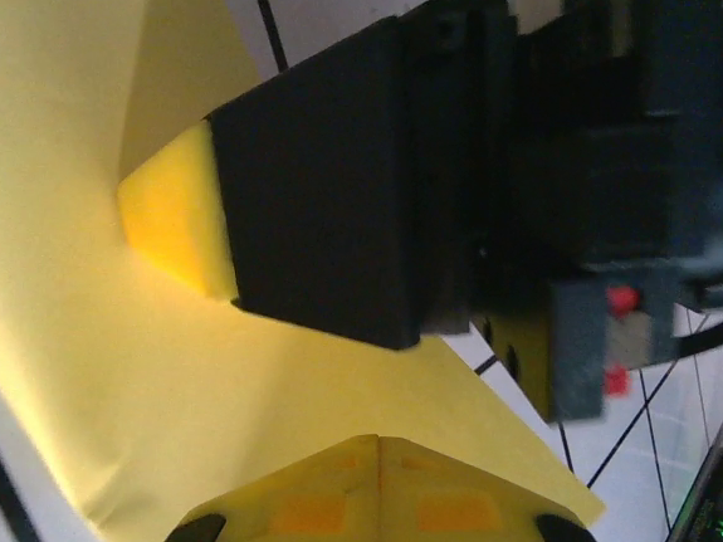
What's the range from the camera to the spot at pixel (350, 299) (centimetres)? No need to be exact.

Approximately 9 centimetres.

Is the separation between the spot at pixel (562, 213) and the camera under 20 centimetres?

yes

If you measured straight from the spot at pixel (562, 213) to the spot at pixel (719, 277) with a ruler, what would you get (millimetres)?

Close to 43 millimetres.

